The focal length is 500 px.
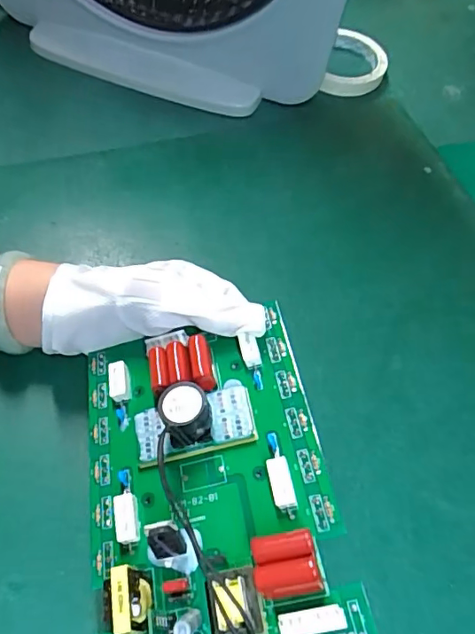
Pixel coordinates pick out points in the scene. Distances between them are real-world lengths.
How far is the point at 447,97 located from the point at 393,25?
0.147 meters

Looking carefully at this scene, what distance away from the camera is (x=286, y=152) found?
483 mm

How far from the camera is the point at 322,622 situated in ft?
0.711

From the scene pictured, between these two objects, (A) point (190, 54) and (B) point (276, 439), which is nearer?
(B) point (276, 439)

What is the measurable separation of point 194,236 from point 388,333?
0.176m

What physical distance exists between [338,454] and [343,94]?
389 millimetres

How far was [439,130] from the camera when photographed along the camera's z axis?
0.536m

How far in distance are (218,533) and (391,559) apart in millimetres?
139

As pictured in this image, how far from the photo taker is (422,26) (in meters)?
0.646

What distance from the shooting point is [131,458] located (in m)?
0.276

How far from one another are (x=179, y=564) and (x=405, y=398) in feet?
0.705

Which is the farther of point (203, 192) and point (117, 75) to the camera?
point (117, 75)

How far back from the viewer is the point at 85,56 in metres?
0.510

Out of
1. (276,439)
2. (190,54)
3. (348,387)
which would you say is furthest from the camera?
(190,54)

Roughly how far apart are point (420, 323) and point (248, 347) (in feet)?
0.614

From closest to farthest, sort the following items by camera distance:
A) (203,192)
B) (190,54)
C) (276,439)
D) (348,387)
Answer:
(276,439)
(348,387)
(203,192)
(190,54)

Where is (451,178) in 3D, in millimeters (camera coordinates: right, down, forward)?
(203, -134, 500)

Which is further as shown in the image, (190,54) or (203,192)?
(190,54)

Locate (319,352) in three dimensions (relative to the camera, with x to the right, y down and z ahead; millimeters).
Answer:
(60, 26, 389)

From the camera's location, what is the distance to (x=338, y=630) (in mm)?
217

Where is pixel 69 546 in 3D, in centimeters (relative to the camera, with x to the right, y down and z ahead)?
(-10.4, 14.0, 30.1)

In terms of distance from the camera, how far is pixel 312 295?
412mm

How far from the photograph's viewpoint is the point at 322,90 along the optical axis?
53.1 centimetres
